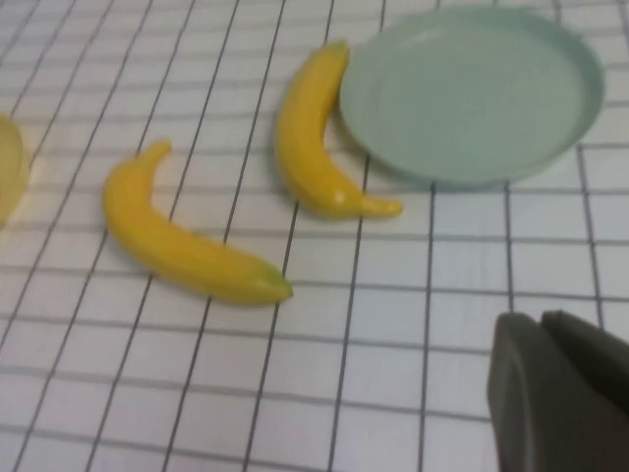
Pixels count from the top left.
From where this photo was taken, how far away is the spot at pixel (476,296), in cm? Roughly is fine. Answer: roughly 37 centimeters
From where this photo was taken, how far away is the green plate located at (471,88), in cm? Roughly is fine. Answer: roughly 46 centimeters
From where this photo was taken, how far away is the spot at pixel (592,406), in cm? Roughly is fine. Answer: roughly 8 centimeters
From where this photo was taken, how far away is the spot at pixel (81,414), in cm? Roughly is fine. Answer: roughly 38 centimeters
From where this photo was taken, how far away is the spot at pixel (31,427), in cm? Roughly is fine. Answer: roughly 39 centimeters
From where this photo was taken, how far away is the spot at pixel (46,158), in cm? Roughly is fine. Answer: roughly 53 centimeters
